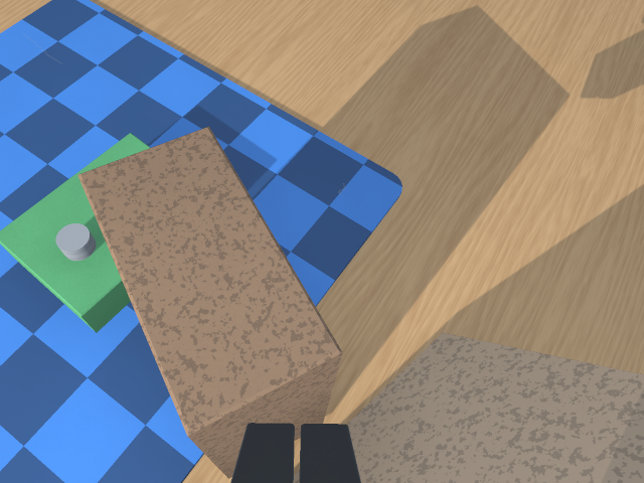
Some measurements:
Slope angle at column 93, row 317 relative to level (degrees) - 90°
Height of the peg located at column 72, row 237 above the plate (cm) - 0.8 centimeters
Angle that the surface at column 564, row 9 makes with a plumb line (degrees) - 90°
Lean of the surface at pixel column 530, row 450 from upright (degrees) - 35°
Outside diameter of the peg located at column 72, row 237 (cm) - 1.2 centimeters
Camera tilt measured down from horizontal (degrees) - 60°
